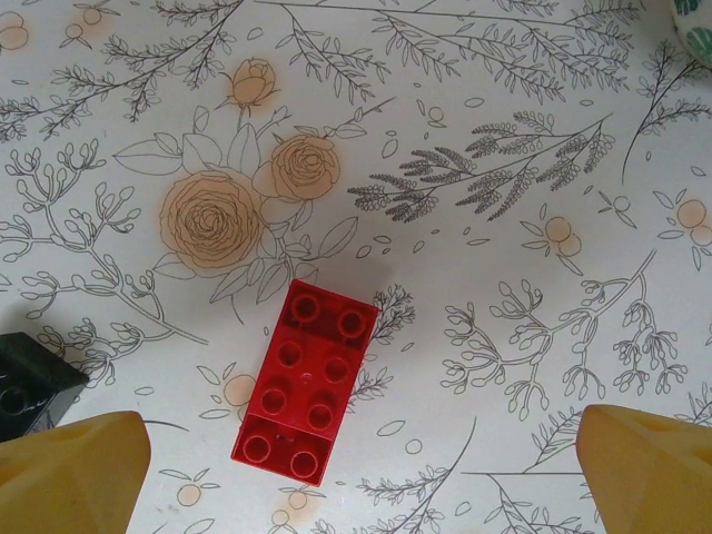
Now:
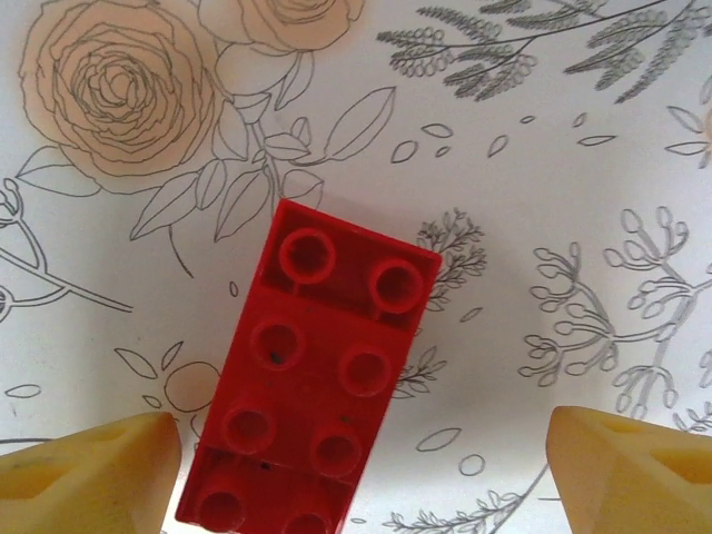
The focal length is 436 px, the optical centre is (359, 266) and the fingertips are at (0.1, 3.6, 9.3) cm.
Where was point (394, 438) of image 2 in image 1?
[361, 426]
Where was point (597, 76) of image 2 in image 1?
[475, 206]
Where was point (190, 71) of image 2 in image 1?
[246, 212]
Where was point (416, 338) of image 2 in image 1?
[374, 361]
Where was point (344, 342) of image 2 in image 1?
[325, 354]
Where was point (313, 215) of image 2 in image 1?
[308, 287]
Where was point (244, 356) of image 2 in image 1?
[272, 360]
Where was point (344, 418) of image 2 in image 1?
[325, 398]
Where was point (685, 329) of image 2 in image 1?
[548, 357]
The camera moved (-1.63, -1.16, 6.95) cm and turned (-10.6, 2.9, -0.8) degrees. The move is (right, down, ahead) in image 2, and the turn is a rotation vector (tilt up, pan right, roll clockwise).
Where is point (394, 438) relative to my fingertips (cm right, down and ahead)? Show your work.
Match in image 1: (361, 426)
Lens distortion: small
With the camera's turn undone = (361, 426) rotated by (10.6, -2.9, 0.8) degrees = (338, 339)
Disparity in y = 339 − 438 = -99 px
Pixels from centre = 339 − 266 = 73 px
Depth = (focal length × move down − pixels from centre × move ahead) / disparity = (436 × (-1.16) − 73 × 6.95) / (-99) = (-505.76 − 507.35) / (-99) = -1013.11 / (-99) = 10.2 cm
Right of the camera = (x − centre x) × depth / focal length = (394 − 359) × 10.2 / 436 = 0.8 cm
Down from the camera = (y − centre y) × depth / focal length = (438 − 266) × 10.2 / 436 = 4.0 cm
From the fingertips = (right, down, depth) − fingertips = (0.8, 4.0, 10.2) − (0.1, 3.6, 9.3) = (0.7, 0.4, 0.9) cm
Between the fingers? maybe
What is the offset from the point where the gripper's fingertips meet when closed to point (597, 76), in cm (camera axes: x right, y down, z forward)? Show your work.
Match in image 1: (475, 206)
Lens distortion: small
With the camera's turn undone = (475, 206) rotated by (10.6, -2.9, 0.8) degrees = (458, 124)
Disparity in x = 458 − 597 = -139 px
Pixels from centre = 458 − 359 = 99 px
Depth = (focal length × move right − pixels from centre × move ahead) / disparity = (436 × (-1.63) − 99 × 6.95) / (-139) = (-710.68 − 688.05) / (-139) = -1398.73 / (-139) = 10.1 cm
Right of the camera = (x − centre x) × depth / focal length = (597 − 359) × 10.1 / 436 = 5.5 cm
Down from the camera = (y − centre y) × depth / focal length = (76 − 266) × 10.1 / 436 = -4.4 cm
From the fingertips = (right, down, depth) − fingertips = (5.5, -4.4, 10.1) − (0.1, 3.6, 9.3) = (5.4, -8.0, 0.8) cm
Between the fingers? no
